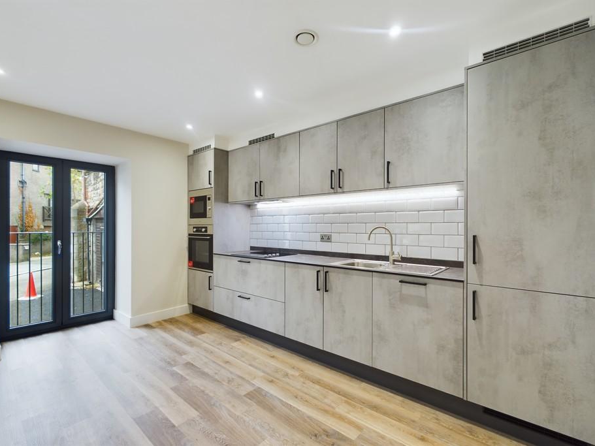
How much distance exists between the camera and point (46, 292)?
11.7 feet

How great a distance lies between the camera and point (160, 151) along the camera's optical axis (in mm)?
4109

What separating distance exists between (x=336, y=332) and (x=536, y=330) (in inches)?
56.8

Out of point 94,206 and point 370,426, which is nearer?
point 370,426

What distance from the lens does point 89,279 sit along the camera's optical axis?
3.95 meters

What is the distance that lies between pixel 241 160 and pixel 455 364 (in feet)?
10.6

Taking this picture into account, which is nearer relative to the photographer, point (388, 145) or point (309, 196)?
point (388, 145)

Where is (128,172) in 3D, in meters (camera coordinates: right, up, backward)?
(-2.22, 0.67, -3.84)

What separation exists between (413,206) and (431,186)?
432 mm

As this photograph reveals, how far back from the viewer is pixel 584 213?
5.15ft

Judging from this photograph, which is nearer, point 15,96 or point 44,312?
point 15,96

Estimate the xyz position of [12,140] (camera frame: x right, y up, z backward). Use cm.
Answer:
(-288, 84, -295)

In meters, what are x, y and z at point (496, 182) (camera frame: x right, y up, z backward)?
(1.26, 0.26, -1.84)

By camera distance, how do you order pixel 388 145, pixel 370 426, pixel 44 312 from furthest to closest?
1. pixel 44 312
2. pixel 388 145
3. pixel 370 426

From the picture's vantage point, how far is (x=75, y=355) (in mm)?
2946

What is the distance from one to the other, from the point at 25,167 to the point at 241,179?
248 cm

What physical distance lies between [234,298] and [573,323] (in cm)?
309

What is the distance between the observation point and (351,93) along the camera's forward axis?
9.01ft

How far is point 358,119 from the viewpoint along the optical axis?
2734 mm

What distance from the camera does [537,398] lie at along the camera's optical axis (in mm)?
1694

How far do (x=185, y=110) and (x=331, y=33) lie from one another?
1934 mm

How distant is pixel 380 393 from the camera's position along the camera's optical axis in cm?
231

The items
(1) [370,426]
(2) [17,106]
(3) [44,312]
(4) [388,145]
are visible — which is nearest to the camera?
(1) [370,426]
